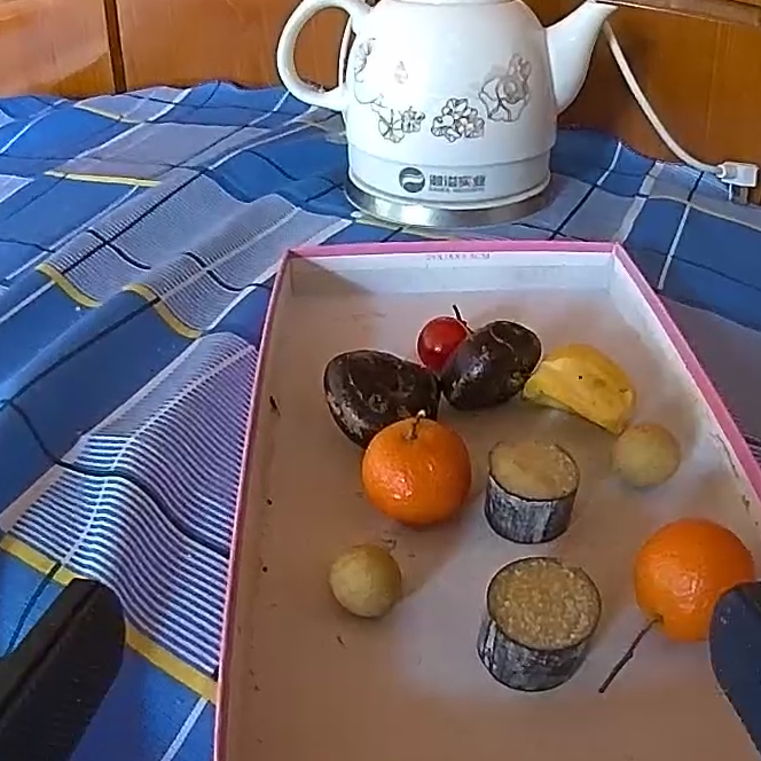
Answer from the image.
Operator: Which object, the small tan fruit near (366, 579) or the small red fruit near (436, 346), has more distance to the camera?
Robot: the small red fruit
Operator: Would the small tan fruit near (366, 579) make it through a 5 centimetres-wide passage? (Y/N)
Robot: Y
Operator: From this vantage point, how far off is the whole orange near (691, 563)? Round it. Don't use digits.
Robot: twenty centimetres
